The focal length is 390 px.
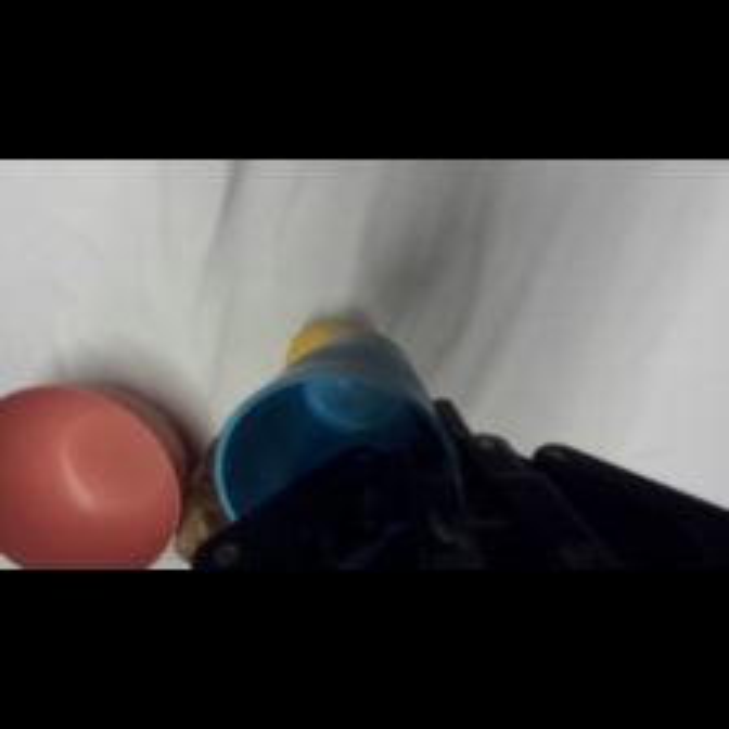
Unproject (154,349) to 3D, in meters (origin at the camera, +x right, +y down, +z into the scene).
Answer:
(-0.185, -0.017, 0.344)

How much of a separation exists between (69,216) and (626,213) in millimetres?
449

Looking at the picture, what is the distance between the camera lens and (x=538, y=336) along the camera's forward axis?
335mm

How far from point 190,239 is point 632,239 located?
359mm

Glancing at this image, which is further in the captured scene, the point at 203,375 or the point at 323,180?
the point at 203,375

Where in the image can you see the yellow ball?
(307, 343)

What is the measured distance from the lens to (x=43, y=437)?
34.6 centimetres

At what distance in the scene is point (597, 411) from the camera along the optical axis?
0.349m

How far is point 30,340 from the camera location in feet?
1.134

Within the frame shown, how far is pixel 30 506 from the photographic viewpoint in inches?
13.59

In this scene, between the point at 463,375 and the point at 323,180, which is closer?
the point at 323,180

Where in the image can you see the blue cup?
(320, 444)

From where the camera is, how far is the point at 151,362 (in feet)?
1.138

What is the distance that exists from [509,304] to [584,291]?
0.202 ft

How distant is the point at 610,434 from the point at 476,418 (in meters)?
0.121

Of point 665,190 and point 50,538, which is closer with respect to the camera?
point 665,190

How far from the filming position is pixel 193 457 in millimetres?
366

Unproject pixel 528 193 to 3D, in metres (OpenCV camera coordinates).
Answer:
(0.128, -0.139, 0.310)

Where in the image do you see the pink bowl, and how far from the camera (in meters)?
[82,480], 0.367 meters

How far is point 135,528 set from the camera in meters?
0.361
